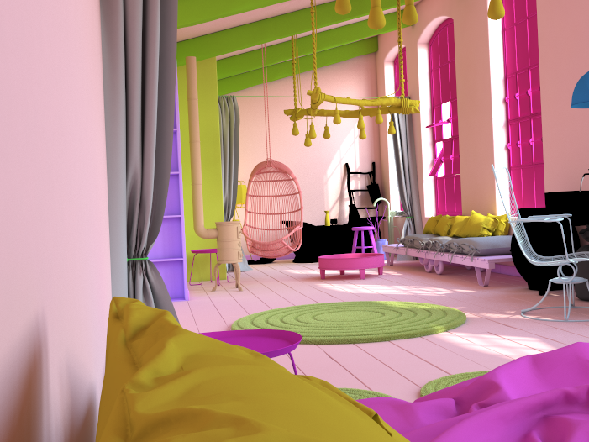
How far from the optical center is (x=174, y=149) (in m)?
8.35

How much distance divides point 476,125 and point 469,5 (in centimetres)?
163

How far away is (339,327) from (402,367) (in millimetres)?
1285

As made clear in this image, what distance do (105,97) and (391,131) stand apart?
6.41m

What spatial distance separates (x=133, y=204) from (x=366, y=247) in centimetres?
864

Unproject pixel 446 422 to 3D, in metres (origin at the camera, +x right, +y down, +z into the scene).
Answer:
(0.39, 0.51, 1.89)

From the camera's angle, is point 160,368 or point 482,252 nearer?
point 160,368

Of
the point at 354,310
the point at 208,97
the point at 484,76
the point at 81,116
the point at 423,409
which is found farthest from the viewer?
the point at 208,97

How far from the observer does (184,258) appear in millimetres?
8153

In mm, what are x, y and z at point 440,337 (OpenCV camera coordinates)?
(1030, 819, 5224)

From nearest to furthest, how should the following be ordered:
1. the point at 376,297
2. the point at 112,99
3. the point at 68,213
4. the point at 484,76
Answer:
the point at 68,213 → the point at 112,99 → the point at 376,297 → the point at 484,76

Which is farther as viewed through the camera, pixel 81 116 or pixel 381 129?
pixel 381 129

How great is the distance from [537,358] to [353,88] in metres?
12.2

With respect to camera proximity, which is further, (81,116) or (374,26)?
(374,26)

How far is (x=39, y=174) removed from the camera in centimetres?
139

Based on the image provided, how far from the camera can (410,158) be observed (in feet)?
40.3

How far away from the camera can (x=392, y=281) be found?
9125 mm

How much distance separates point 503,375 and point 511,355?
8.21 ft

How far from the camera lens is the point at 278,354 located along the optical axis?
8.97 ft

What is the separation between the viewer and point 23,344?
1.15m

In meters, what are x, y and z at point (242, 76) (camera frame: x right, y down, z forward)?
(-0.94, -2.63, 13.53)

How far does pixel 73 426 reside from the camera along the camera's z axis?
1729 millimetres

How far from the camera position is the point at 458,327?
5594mm
